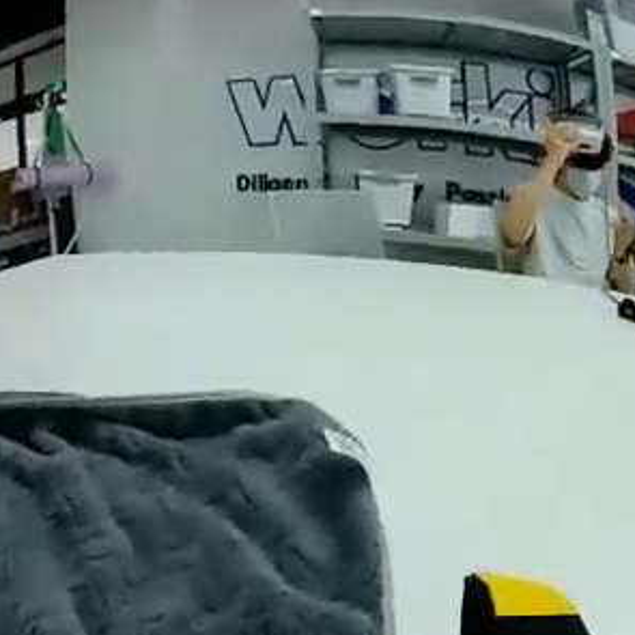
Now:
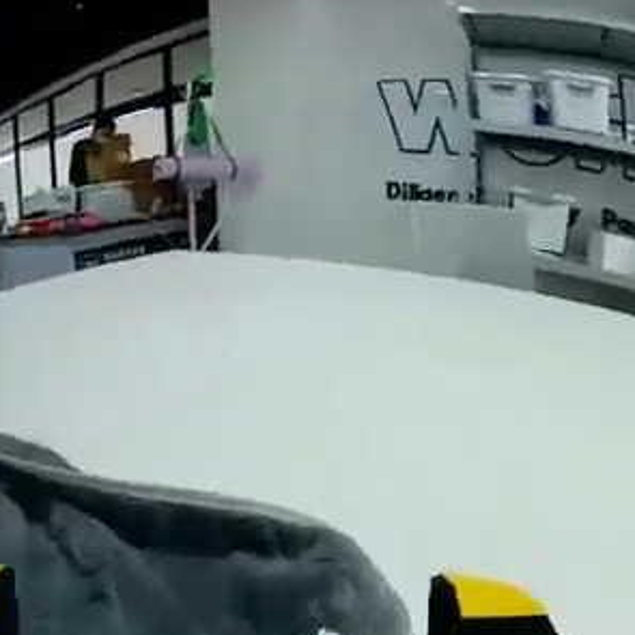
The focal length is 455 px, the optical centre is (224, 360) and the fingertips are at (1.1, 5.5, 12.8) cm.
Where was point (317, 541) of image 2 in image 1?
[291, 405]
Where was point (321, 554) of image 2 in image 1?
[296, 410]
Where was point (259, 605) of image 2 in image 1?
[268, 449]
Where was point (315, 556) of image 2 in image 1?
[294, 413]
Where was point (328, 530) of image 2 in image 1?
[296, 399]
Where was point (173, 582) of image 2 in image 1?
[202, 460]
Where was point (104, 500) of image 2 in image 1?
[139, 411]
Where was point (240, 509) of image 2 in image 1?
[234, 397]
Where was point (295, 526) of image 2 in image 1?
[272, 401]
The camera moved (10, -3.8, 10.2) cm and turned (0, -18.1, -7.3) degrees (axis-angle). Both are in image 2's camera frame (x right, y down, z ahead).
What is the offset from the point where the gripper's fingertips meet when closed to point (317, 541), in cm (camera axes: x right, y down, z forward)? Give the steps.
Match in image 1: (291, 405)
Lens distortion: noticeable, but triangulation still works here
Without the rotation = (291, 405) rotated by (0, 18.1, 7.3) degrees = (443, 428)
Disparity in x = 443 - 317 = 126 px
Pixels from centre = 443 - 224 = 219 px
Depth = (focal length * move right - pixels from centre * move ahead) / disparity = (455 * 10 - 219 * 10.2) / 126 = (4550 - 2233.8) / 126 = 2316.2 / 126 = 18.4 cm
Right of the camera ~ 4.0 cm
Down from the camera ~ 7.9 cm
From the fingertips = (right, down, depth) - fingertips = (4.0, 7.9, 18.4) - (1.1, 5.5, 12.8) = (2.9, 2.4, 5.6) cm
Between the fingers? no
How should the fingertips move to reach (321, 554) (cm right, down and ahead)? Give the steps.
Match in image 1: (296, 410)
Lens distortion: noticeable, but triangulation still works here
Without the rotation = (296, 410) rotated by (0, 18.1, 7.3) degrees = (448, 435)
Disparity in x = 448 - 321 = 127 px
Pixels from centre = 448 - 224 = 224 px
Depth = (focal length * move right - pixels from centre * move ahead) / disparity = (455 * 10 - 224 * 10.2) / 127 = (4550 - 2284.8) / 127 = 2265.2 / 127 = 17.8 cm
Right of the camera ~ 4.2 cm
Down from the camera ~ 8.3 cm
From the fingertips = (right, down, depth) - fingertips = (4.2, 8.3, 17.8) - (1.1, 5.5, 12.8) = (3.1, 2.8, 5.0) cm
Between the fingers? no
